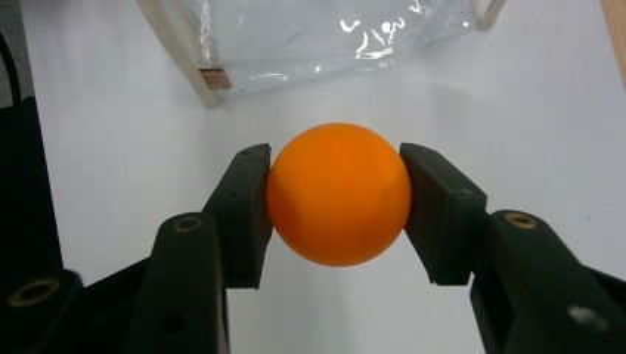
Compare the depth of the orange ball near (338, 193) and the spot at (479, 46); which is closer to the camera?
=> The orange ball near (338, 193)
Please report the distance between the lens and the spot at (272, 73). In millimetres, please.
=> 279 mm
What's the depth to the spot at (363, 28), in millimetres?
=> 273 mm
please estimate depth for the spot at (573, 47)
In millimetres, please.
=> 256 mm
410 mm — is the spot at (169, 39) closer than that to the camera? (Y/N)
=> Y
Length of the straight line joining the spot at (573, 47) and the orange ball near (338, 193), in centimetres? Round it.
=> 29 cm
